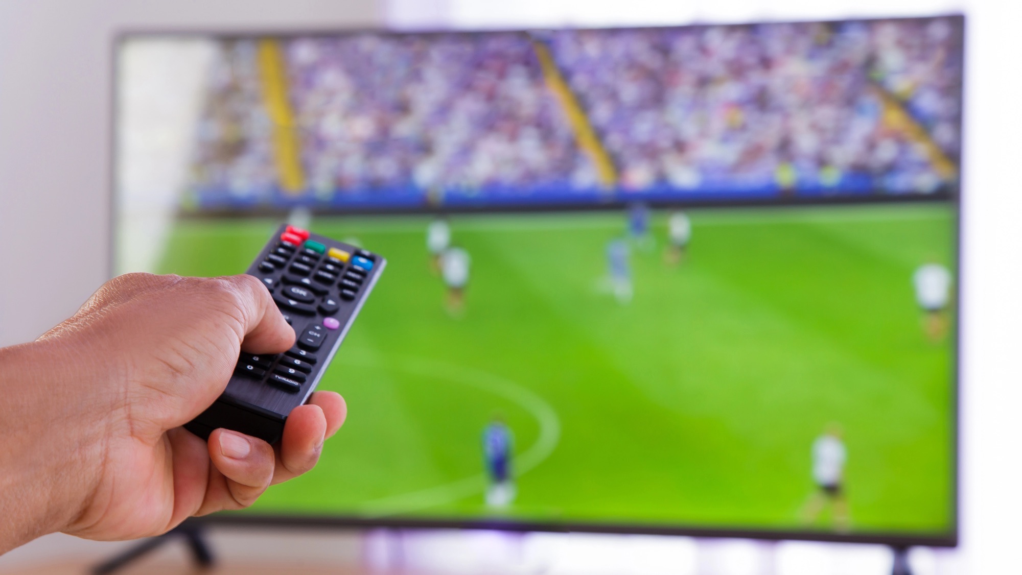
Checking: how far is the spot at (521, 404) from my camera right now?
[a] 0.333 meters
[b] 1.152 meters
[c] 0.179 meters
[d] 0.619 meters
[b]
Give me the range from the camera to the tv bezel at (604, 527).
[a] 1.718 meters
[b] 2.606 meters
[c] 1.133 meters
[c]
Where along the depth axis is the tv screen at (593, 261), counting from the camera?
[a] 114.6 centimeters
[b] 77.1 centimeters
[a]
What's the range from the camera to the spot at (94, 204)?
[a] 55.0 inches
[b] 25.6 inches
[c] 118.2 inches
[a]
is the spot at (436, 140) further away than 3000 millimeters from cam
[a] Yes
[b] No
[b]
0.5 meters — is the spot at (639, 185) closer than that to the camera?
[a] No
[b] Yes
[a]
